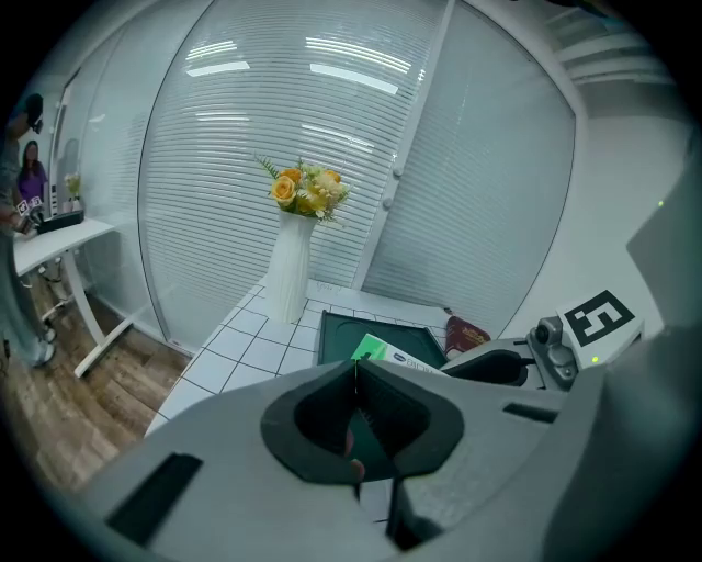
> Estimate, in the real 3D scene, the distance from the spot at (479, 369) to the spot at (238, 304). Use millimeters. No need to be exact.
468 millimeters
> Estimate how far from the lens the spot at (351, 167) is. Use millimeters. No need to be exact.
473 millimeters
> what depth is the spot at (238, 304) at
Use millimeters. No need to be exact.
353 millimeters
> the spot at (428, 272) vs the spot at (314, 287), which is further away
The spot at (428, 272)
